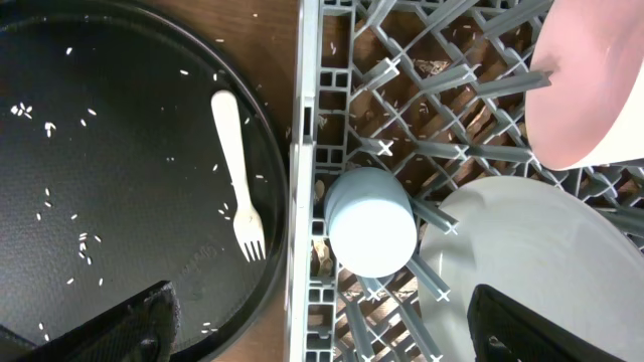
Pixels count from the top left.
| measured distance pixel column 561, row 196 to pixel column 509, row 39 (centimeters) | 17.8 |
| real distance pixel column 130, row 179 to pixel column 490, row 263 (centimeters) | 32.1 |
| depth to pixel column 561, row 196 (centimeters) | 19.8 |
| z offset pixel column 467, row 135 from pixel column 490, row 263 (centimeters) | 4.3 |
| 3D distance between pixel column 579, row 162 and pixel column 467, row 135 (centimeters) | 13.3 |
